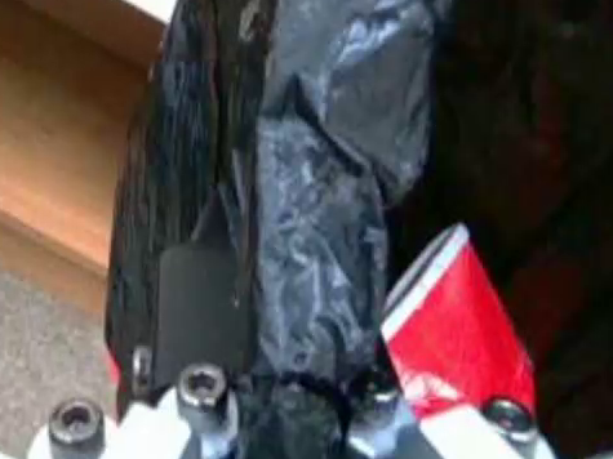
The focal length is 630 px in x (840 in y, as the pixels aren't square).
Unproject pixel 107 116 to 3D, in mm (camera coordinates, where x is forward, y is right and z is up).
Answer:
(723, -237, 102)

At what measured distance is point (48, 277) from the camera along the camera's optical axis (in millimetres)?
615

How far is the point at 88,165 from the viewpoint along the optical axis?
662mm

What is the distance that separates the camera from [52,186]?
0.618 meters

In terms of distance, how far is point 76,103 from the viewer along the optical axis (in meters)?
0.709

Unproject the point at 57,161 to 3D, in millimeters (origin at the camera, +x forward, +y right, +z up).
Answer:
(641, -267, 55)

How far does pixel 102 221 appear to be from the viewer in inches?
24.54

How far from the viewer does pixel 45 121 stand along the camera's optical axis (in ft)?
2.189

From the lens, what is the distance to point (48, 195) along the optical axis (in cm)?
60.9

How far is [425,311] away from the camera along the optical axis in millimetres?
271

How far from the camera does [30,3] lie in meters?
0.783
